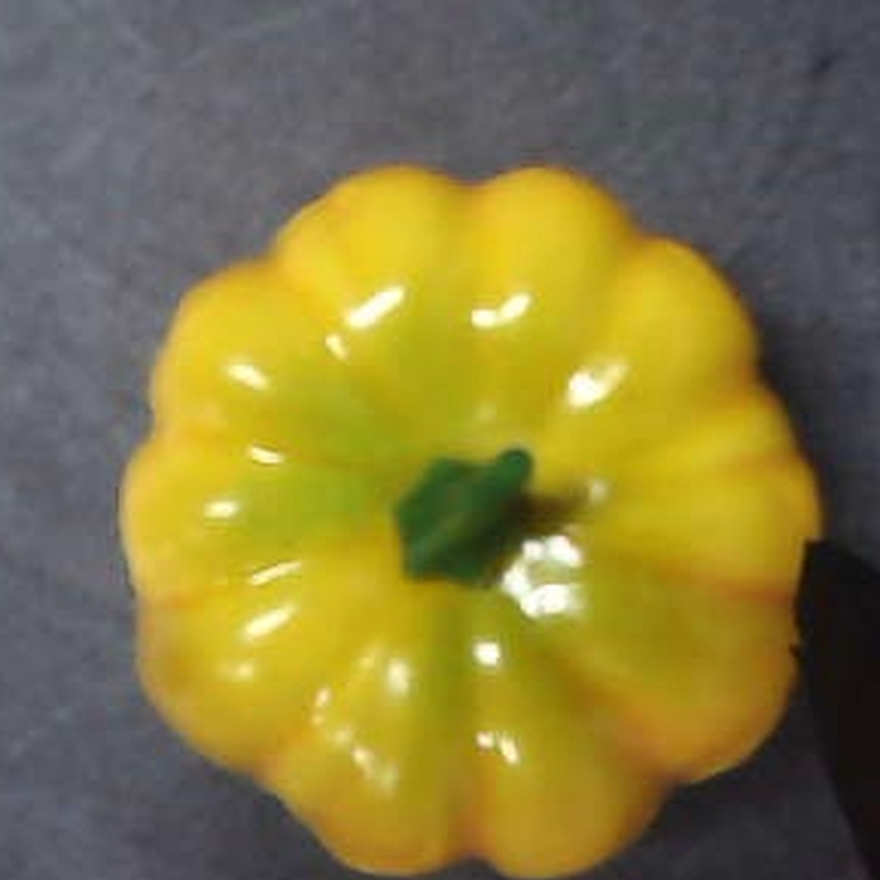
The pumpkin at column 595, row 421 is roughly 75 millimeters across.
